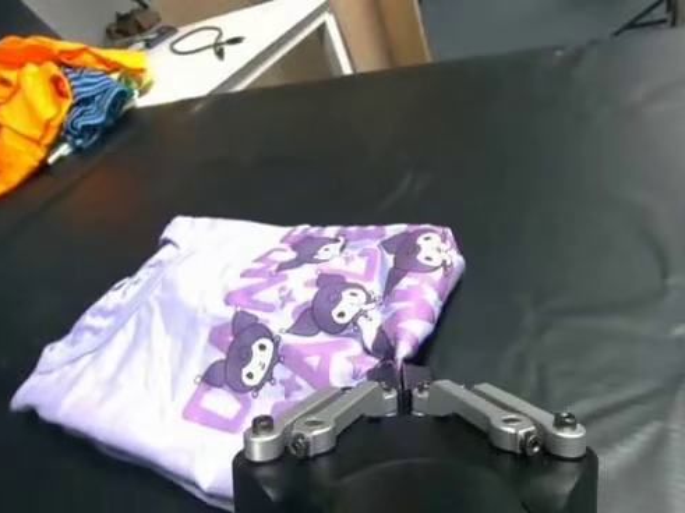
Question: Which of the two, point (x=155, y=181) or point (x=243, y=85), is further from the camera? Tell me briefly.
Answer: Looks like point (x=243, y=85).

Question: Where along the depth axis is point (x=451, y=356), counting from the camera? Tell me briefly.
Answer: The camera is 251 mm from point (x=451, y=356).

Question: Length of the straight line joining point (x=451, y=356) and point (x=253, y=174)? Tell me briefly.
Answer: It comes to 335 mm.

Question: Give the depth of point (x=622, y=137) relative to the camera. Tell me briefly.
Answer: Point (x=622, y=137) sits about 328 mm away.

